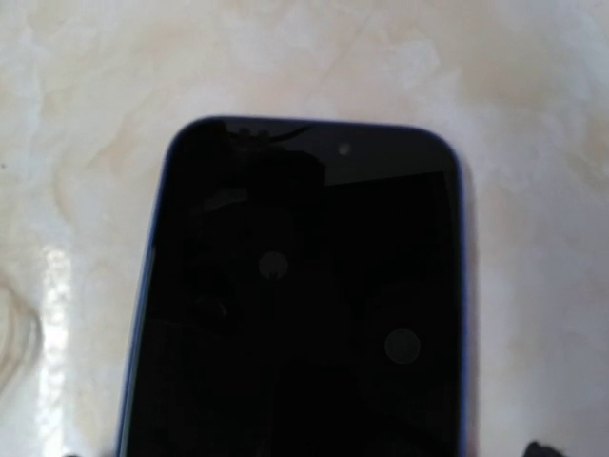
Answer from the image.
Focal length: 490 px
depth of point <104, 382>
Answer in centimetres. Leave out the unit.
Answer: 10.4
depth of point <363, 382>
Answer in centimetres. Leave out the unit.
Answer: 9.7
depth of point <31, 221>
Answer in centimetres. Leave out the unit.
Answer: 11.8
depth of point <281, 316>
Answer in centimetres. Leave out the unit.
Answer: 10.1
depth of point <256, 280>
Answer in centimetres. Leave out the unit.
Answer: 10.4
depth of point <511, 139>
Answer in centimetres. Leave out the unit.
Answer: 12.7
